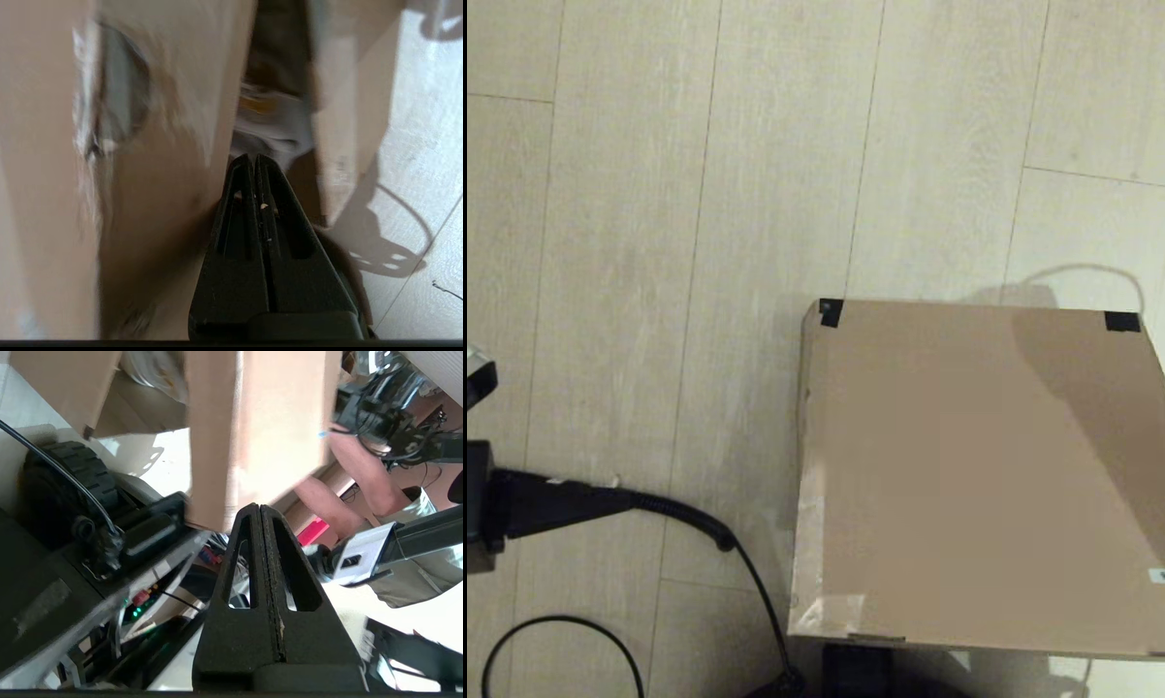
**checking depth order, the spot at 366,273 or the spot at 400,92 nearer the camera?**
The spot at 400,92.

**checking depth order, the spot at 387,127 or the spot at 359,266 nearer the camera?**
The spot at 387,127.

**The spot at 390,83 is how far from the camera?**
25 cm.

